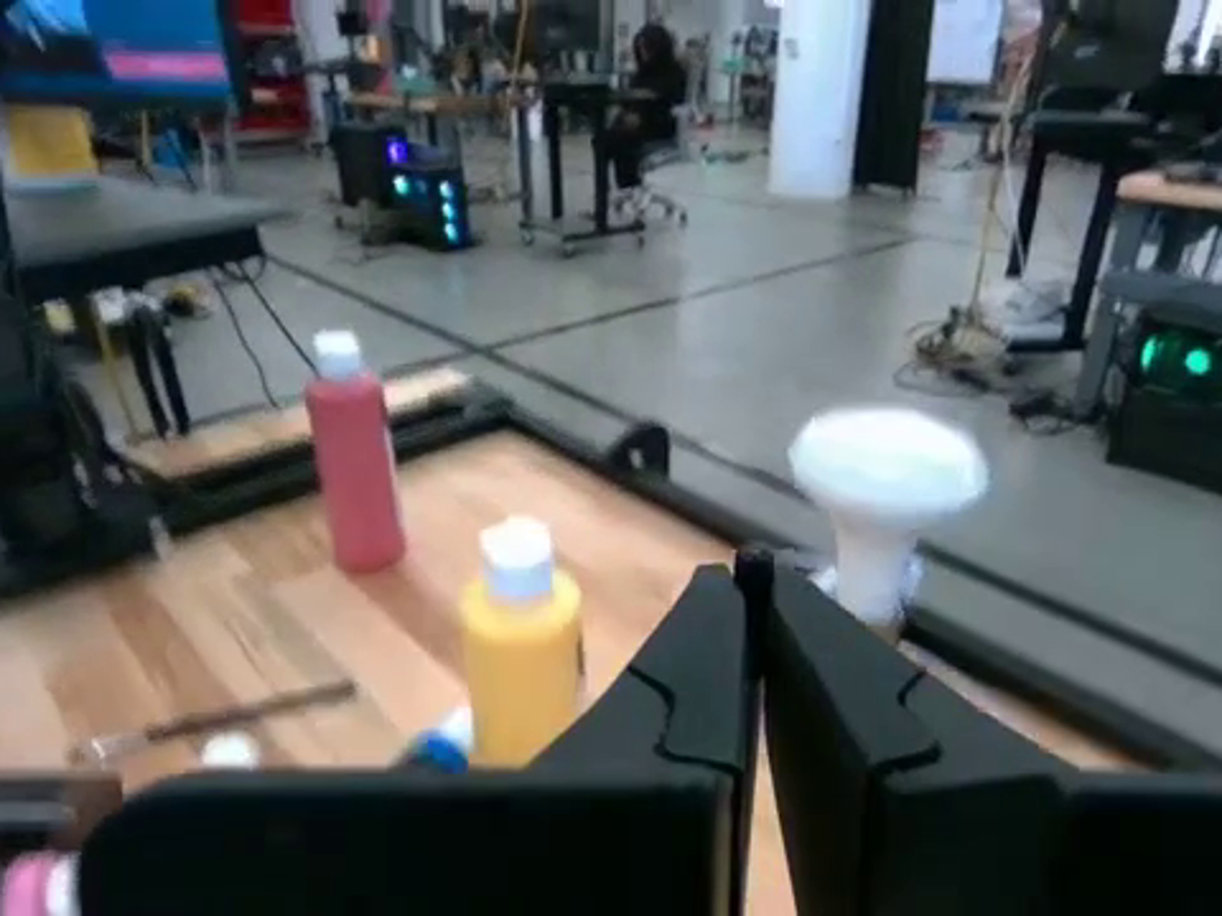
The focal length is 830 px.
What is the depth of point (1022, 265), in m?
3.510
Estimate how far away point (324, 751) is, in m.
0.435
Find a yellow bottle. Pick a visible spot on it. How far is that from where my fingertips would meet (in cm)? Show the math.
Where the fingertips would meet: at (752, 601), depth ≈ 10.9 cm
Yellow bottle: at (523, 599), depth ≈ 32.1 cm
Forward = object depth - fingertip depth = 32.1 - 10.9 = 21.2 cm
Right of the fingertips ≈ -6.8 cm
Down from the fingertips ≈ 3.5 cm
Total distance = sqrt(forward^2 + right^2 + down^2) = sqrt(21.2^2 + (-6.8)^2 + 3.5^2) = 22.5 cm
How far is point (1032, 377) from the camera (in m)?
3.255
